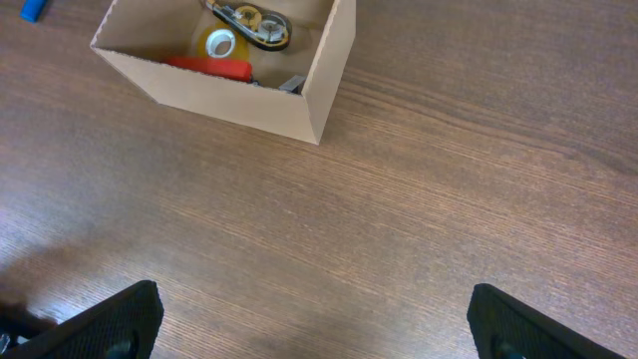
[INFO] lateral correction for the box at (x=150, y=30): left
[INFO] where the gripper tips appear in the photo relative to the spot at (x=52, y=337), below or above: above
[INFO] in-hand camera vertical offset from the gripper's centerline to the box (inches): up 2.9
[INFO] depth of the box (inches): 12.6
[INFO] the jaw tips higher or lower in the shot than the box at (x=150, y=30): lower
